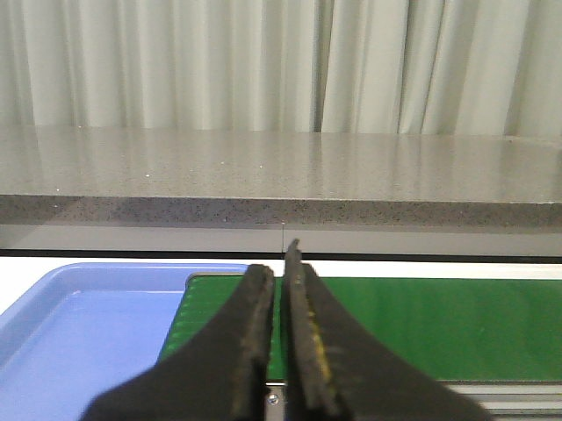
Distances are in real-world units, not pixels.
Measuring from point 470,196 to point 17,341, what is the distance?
595mm

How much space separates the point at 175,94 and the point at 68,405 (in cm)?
92.2

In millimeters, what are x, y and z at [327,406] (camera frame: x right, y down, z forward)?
(7, 32, 64)

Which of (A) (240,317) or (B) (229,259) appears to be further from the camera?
(B) (229,259)

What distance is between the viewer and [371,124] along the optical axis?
119.4 centimetres

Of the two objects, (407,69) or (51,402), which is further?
(407,69)

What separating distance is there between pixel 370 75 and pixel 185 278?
2.698 feet

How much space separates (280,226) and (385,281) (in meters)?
0.223

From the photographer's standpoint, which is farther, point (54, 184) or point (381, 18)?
point (381, 18)

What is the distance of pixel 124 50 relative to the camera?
1119 mm

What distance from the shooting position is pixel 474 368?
0.316 meters

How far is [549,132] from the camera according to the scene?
3.994 feet

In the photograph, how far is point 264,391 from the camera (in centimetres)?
9.2

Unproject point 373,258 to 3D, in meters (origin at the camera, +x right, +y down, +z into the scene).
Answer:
(0.137, 0.101, 0.644)

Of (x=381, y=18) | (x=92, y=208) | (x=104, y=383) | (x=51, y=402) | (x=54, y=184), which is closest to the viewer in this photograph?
(x=51, y=402)

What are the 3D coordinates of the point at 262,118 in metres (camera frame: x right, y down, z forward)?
(-0.051, -0.197, 1.175)

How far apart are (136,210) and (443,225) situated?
44.2cm

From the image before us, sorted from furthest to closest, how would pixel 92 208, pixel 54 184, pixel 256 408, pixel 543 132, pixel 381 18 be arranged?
pixel 543 132
pixel 381 18
pixel 54 184
pixel 92 208
pixel 256 408

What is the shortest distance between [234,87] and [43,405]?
3.057ft

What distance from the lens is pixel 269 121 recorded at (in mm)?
1185

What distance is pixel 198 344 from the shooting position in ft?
0.250

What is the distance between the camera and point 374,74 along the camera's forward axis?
1151mm

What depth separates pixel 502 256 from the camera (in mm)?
647
